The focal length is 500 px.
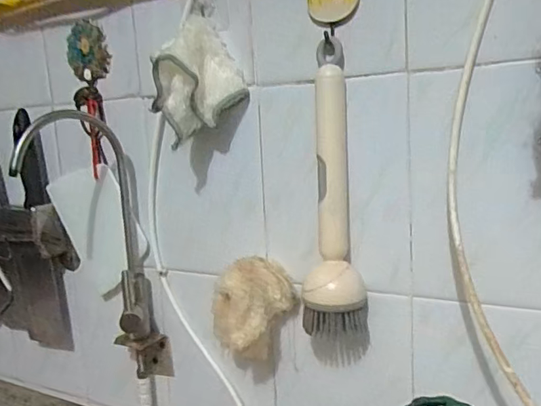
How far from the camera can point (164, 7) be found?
0.570 m

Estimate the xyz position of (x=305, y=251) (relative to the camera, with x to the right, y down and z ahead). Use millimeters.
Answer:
(36, 49, 505)

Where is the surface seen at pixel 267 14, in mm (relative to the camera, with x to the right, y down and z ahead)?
(-2, -180, 476)

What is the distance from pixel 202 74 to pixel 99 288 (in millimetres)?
325

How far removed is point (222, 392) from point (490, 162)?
388mm

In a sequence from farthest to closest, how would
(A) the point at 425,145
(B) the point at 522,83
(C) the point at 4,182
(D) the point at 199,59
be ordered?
(C) the point at 4,182
(D) the point at 199,59
(A) the point at 425,145
(B) the point at 522,83

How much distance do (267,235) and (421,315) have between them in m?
0.174

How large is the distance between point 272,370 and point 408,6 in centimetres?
39.4

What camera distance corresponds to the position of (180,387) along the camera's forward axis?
2.065 feet

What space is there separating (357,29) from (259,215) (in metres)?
0.209

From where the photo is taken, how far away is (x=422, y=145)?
1.413 ft

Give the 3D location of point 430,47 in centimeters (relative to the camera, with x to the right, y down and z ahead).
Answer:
(13.4, -13.0, 41.2)

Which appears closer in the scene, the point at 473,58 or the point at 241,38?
the point at 473,58

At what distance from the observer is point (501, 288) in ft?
1.367

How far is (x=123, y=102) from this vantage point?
1.932ft

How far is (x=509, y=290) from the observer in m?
0.414

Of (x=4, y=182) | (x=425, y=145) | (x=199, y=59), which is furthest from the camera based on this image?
(x=4, y=182)

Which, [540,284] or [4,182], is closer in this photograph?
[540,284]

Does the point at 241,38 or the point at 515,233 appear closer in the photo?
the point at 515,233

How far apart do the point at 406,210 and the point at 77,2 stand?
1.391ft

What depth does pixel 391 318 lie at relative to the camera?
46.9 centimetres

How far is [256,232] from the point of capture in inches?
20.87

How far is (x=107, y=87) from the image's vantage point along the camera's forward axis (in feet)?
1.958
